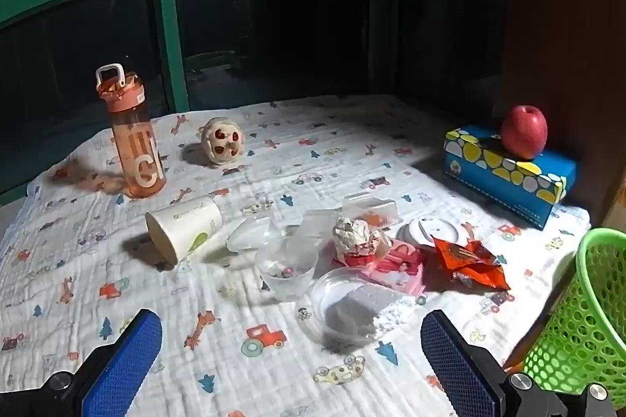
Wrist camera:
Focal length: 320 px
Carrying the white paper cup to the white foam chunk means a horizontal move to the right in the frame.
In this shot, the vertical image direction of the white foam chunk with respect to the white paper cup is down.
